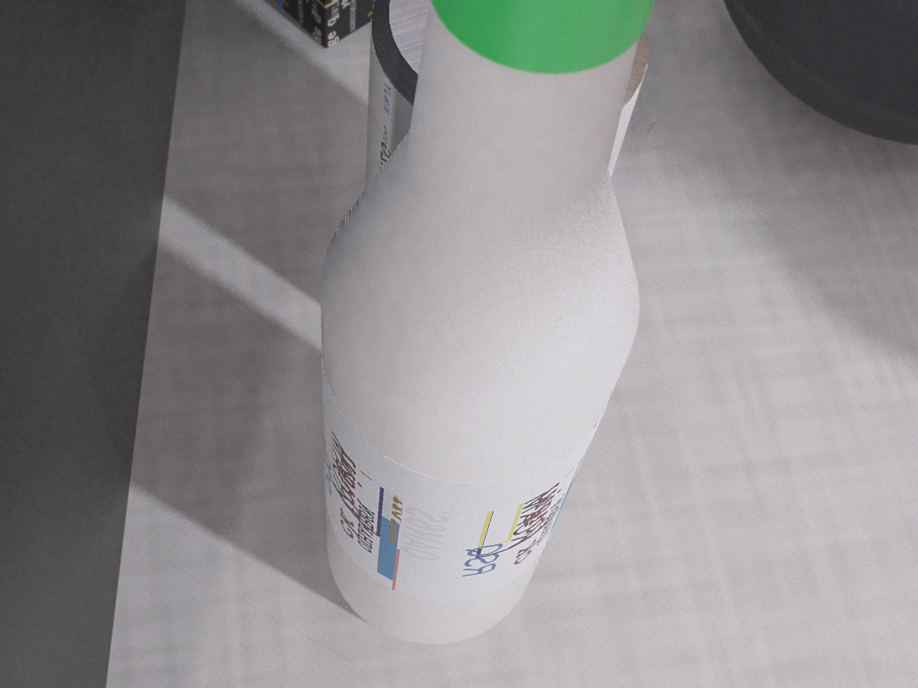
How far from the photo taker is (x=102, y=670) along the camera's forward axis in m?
0.314

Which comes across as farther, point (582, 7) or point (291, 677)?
point (291, 677)

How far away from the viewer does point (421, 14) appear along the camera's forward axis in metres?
0.282

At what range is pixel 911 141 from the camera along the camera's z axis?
399mm

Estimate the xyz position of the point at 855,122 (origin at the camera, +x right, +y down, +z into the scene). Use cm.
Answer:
(12.9, -7.2, 39.7)

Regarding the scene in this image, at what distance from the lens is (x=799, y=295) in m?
0.400

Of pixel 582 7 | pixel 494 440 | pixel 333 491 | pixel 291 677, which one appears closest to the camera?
pixel 582 7

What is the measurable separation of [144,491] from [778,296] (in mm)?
209

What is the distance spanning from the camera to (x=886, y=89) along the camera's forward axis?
0.443 m

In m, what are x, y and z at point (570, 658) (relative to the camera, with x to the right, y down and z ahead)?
(0.031, 0.087, 0.335)

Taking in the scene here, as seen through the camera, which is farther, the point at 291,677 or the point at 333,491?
the point at 291,677

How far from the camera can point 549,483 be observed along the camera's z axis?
24.7 cm

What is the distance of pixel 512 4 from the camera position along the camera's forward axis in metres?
0.145

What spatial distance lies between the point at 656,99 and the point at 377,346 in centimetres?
25.7

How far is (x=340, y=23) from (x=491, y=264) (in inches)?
10.38

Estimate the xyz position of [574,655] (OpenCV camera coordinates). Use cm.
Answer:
(3.2, 8.6, 33.6)

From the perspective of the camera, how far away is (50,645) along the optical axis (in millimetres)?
258

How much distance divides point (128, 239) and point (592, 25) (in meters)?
0.217

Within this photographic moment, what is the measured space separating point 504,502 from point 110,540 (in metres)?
0.128

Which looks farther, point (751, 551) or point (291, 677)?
point (751, 551)

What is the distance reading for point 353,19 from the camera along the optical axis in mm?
432

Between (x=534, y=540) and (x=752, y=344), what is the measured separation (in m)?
0.139

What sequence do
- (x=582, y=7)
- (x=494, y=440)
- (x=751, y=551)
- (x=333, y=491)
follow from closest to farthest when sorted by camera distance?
(x=582, y=7) < (x=494, y=440) < (x=333, y=491) < (x=751, y=551)
